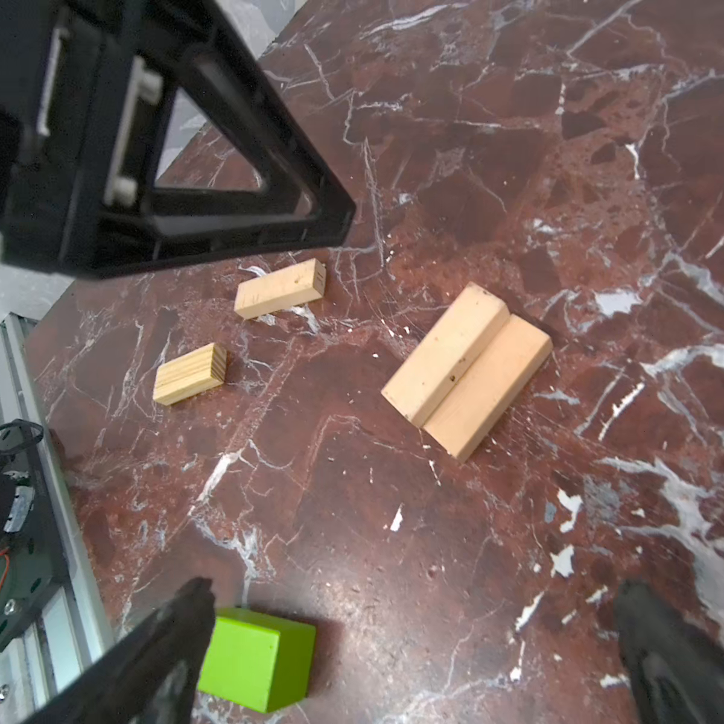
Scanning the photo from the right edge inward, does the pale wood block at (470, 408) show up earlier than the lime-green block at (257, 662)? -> yes
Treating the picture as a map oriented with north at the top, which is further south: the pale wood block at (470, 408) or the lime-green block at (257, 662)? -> the lime-green block
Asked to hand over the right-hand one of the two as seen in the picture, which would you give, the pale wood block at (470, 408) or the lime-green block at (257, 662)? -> the pale wood block
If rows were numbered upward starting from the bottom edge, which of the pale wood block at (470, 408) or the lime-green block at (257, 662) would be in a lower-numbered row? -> the lime-green block
